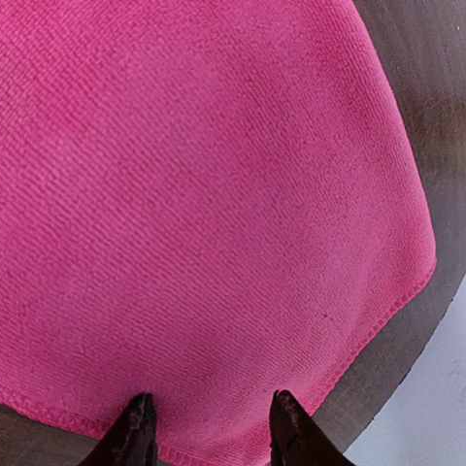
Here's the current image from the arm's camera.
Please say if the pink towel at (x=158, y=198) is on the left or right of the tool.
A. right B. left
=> B
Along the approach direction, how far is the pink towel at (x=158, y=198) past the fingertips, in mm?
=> 7 millimeters
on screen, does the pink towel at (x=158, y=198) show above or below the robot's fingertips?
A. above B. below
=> A
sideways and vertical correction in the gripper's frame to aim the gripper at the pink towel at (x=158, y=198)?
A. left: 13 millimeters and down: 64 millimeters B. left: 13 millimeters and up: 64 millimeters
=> B
